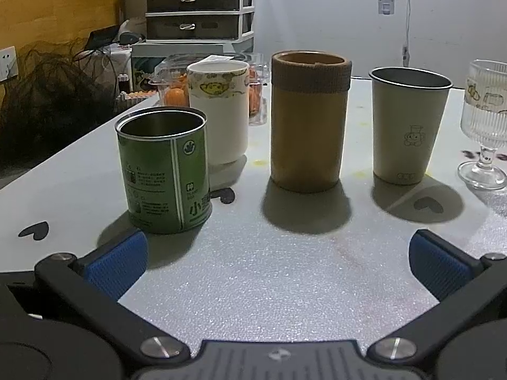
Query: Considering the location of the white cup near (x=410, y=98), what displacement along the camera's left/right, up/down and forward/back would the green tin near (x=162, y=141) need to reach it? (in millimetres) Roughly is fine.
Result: 199 millimetres to the right, 38 millimetres up, 62 millimetres forward.
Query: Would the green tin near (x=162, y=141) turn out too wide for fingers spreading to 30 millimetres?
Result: Yes.
